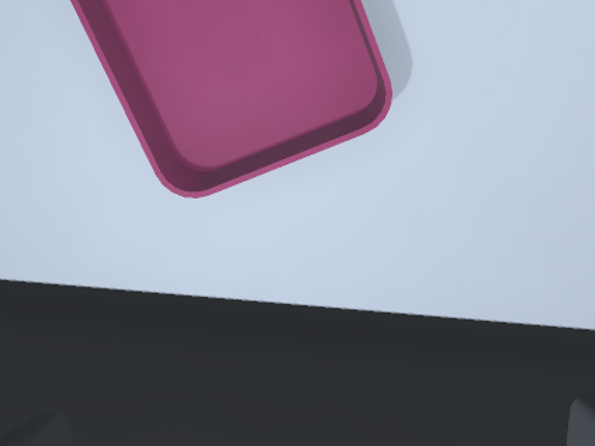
[INFO] remaining gripper advance to the tray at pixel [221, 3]: 340 mm
[INFO] the tray lateral offset from the fingertips: Left by 48 mm
[INFO] the spot at pixel [315, 35] approach depth from the fingertips: 339 mm
